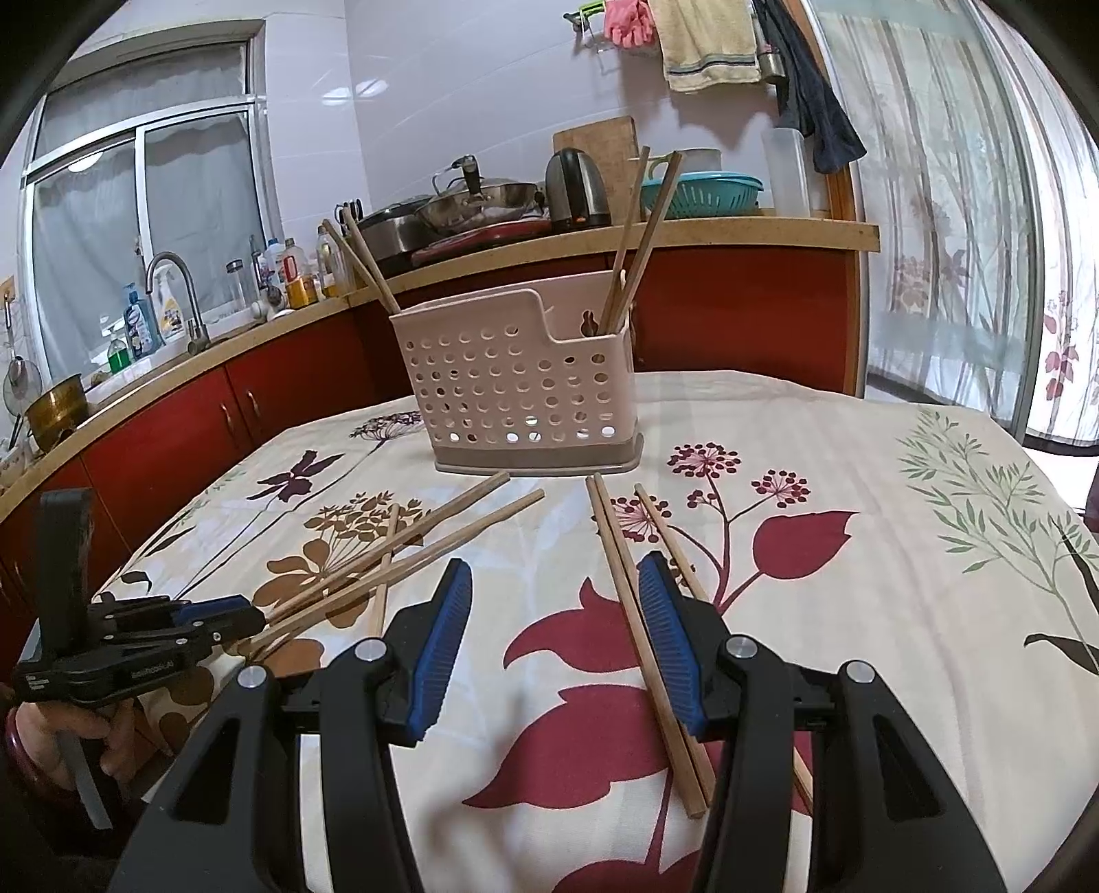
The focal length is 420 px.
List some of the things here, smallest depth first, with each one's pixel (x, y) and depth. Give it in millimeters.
- wooden chopstick: [703, 769]; 119 mm
- wooden chopstick: [303, 619]; 223 mm
- wooden chopstick: [376, 609]; 230 mm
- wooden chopstick: [624, 301]; 249 mm
- wooden chopstick: [338, 575]; 264 mm
- pink plastic basket: [507, 378]; 302 mm
- teal plastic basket: [705, 194]; 689 mm
- black electric kettle: [575, 192]; 809 mm
- wooden cutting board: [611, 143]; 899 mm

